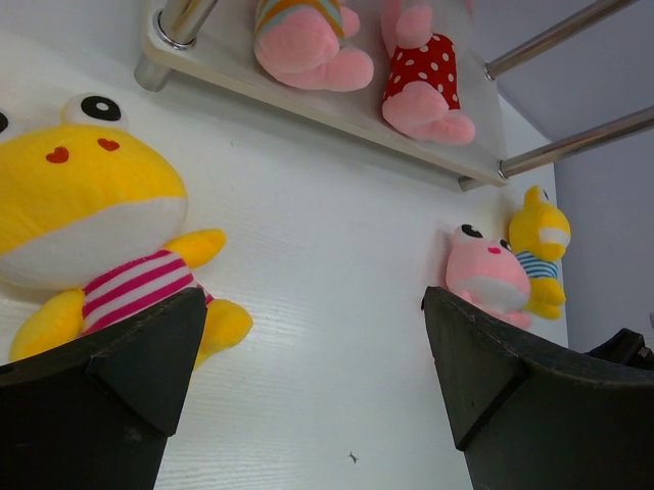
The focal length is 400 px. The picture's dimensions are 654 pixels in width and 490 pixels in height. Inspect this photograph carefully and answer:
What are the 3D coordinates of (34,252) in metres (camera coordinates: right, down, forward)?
(-0.152, 0.001, 0.204)

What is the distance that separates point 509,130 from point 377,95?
1.531 feet

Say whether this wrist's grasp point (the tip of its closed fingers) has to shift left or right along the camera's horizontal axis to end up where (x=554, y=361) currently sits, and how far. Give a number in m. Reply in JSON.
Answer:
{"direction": "right", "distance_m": 0.049}

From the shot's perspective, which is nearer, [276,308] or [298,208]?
[276,308]

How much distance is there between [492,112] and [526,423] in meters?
0.588

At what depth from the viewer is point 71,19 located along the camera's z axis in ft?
0.975

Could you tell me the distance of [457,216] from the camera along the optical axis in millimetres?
588

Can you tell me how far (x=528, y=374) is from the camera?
74 mm

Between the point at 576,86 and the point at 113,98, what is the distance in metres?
0.791

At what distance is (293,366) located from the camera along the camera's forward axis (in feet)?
1.199

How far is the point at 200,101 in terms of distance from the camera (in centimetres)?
35.4

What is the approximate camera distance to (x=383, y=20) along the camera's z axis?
1.322 feet

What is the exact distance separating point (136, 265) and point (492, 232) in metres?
0.557

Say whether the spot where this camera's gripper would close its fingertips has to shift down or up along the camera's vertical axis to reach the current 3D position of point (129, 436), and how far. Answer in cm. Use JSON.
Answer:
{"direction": "down", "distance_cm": 2.8}

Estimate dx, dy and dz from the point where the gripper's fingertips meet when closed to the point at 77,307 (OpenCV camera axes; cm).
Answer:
(-13.5, 1.5, 7.1)

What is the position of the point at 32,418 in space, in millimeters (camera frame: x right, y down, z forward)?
(-48, 27, 64)

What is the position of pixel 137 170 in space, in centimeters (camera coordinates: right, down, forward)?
(-11.1, -4.6, 22.9)

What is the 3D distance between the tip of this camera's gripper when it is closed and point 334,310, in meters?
0.263

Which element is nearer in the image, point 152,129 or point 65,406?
point 65,406

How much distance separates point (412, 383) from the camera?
46.1cm

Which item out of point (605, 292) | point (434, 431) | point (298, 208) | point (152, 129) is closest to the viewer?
point (152, 129)

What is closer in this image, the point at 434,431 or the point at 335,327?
the point at 335,327

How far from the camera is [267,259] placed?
369mm

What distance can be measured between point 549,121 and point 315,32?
0.756 metres

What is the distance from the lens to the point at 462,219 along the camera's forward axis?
1.949 feet

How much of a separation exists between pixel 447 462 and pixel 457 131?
38.0 cm

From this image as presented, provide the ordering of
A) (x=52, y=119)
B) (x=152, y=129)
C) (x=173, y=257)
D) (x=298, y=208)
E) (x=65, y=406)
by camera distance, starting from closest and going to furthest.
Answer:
1. (x=65, y=406)
2. (x=173, y=257)
3. (x=52, y=119)
4. (x=152, y=129)
5. (x=298, y=208)
